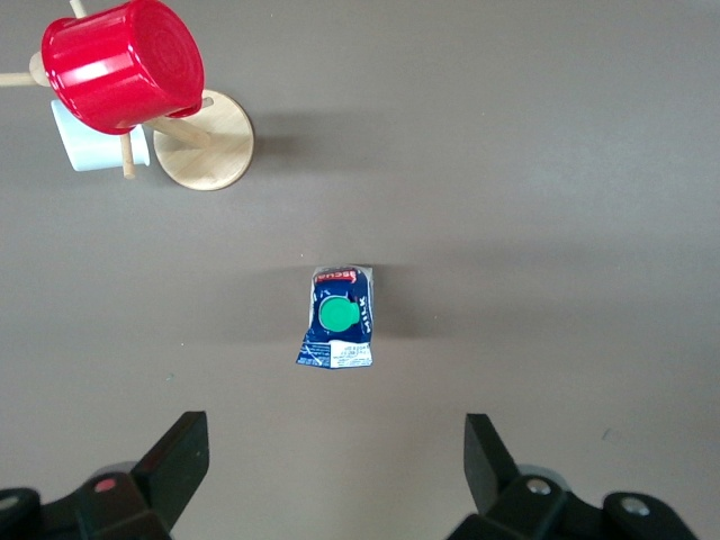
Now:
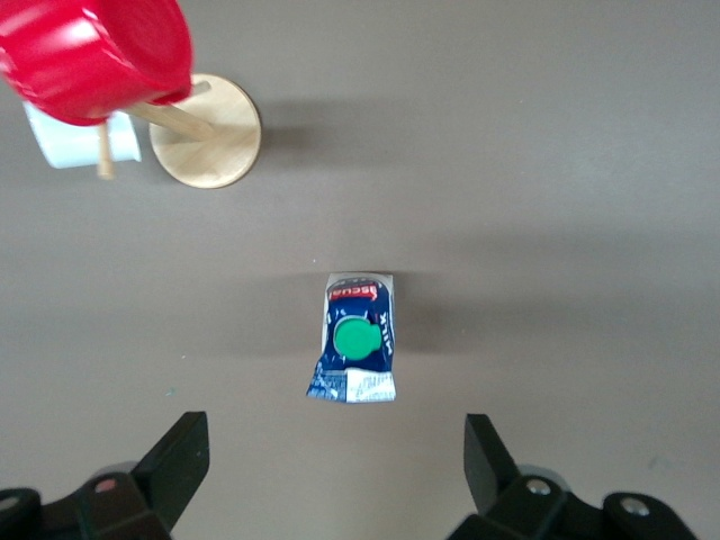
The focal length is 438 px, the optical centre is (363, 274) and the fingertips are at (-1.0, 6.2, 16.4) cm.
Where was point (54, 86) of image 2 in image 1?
[92, 101]
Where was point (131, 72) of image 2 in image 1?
[158, 92]
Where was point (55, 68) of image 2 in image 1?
[95, 88]
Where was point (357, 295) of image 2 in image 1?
[339, 278]
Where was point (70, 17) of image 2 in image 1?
[112, 50]
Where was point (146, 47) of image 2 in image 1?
[170, 73]
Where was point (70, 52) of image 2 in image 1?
[109, 76]
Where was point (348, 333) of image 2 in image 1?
[331, 309]
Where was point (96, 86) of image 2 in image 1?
[126, 103]
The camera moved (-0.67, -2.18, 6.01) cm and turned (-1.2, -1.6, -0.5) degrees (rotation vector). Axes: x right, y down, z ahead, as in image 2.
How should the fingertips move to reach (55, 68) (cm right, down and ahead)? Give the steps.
Match in image 1: (95, 88)
Lens distortion: small
Without the rotation = (95, 88) rotated by (1.2, 1.6, 0.5) degrees = (111, 78)
Parallax in x = 111 - 55 = 56 px
Pixels from centre = 111 - 363 = -252 px
Depth = (focal length * move right - pixels from centre * move ahead) / parallax = (438 * (-0.67) - (-252) * 6.01) / 56 = (-293.46 - (-1514.52)) / 56 = 1221.06 / 56 = 21.8 cm
Right of the camera ~ -15.5 cm
Down from the camera ~ -10.4 cm
Offset = (right, down, depth) - fingertips = (-15.5, -10.4, 21.8) - (-1.0, 6.2, 16.4) = (-14.5, -16.6, 5.4) cm
Between the fingers? no
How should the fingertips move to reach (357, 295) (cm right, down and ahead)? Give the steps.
Match in image 1: (339, 278)
Lens distortion: small
Without the rotation = (339, 278) rotated by (1.2, 1.6, 0.5) degrees = (351, 269)
Parallax in y = 269 - 295 = -26 px
Pixels from centre = 269 - 274 = -5 px
Depth = (focal length * move down - pixels from centre * move ahead) / parallax = (438 * (-2.18) - (-5) * 6.01) / (-26) = (-954.84 - (-30.05)) / (-26) = -924.79 / (-26) = 35.6 cm
Right of the camera = (x - centre x) * depth / focal length = (357 - 363) * 35.6 / 438 = -0.5 cm
Down from the camera = (y - centre y) * depth / focal length = (295 - 274) * 35.6 / 438 = 1.7 cm
Offset = (right, down, depth) - fingertips = (-0.5, 1.7, 35.6) - (-1.0, 6.2, 16.4) = (0.5, -4.5, 19.2) cm
Between the fingers? no
